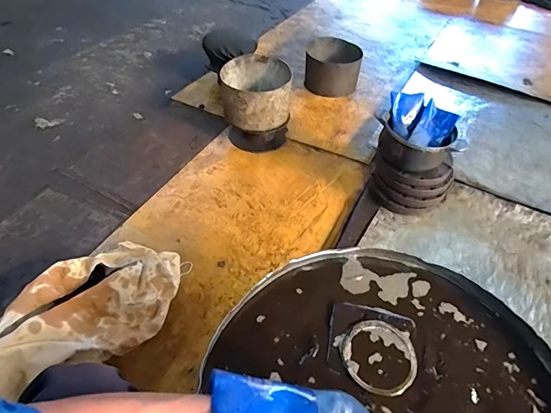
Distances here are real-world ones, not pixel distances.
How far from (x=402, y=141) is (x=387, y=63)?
3.912ft

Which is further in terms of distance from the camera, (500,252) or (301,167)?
(301,167)

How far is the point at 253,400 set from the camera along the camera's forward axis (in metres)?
0.42

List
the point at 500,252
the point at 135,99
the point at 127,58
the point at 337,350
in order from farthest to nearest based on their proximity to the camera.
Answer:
the point at 127,58, the point at 135,99, the point at 500,252, the point at 337,350

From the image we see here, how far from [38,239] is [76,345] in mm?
518

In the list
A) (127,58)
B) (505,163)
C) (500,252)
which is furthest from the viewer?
(127,58)

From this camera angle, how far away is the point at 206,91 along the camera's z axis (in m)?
1.83

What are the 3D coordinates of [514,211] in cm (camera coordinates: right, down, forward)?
(84.2, 1.7, 135.4)

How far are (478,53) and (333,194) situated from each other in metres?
1.60

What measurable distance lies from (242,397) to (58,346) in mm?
633

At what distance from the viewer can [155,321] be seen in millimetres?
997

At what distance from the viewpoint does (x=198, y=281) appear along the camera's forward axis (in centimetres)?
116.1

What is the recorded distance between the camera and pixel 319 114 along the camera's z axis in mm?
1822

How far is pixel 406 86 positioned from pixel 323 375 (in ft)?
5.85

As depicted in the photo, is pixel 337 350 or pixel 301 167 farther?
pixel 301 167

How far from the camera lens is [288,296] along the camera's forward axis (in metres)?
0.70

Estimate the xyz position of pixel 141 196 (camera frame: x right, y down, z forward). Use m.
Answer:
(-0.488, -0.038, 1.396)

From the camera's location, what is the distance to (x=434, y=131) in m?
1.26

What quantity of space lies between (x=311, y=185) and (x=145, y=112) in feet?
2.81

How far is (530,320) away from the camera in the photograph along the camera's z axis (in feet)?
3.67

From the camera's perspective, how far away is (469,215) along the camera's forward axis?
1356 mm

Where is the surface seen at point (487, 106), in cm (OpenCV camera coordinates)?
(107.5, -50.6, 195.6)
